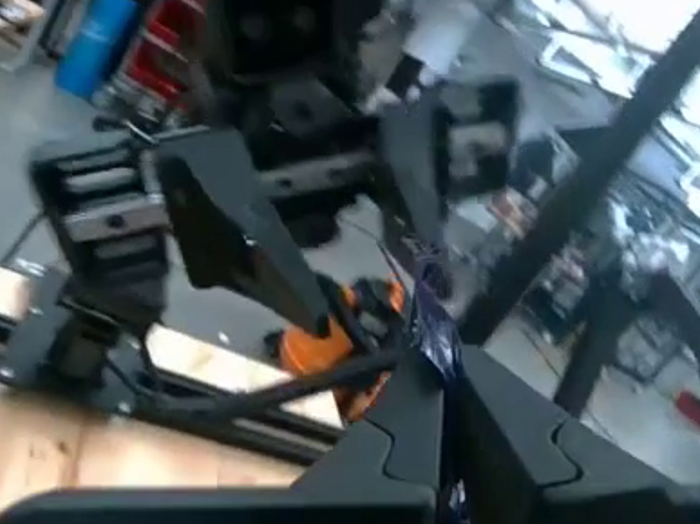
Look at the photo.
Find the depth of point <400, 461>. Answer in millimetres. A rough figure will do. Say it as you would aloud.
sixty-three millimetres

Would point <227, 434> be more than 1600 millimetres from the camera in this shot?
no

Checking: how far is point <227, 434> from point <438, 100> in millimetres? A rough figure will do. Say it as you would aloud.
five hundred thirty-four millimetres

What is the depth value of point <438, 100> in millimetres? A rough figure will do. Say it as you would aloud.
two hundred twenty-two millimetres

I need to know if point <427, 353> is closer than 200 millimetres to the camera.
yes

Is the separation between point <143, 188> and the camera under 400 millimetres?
yes

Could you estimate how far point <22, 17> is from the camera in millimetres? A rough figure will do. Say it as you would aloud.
one thousand eight hundred ninety-four millimetres

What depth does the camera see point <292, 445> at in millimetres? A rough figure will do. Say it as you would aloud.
seven hundred two millimetres

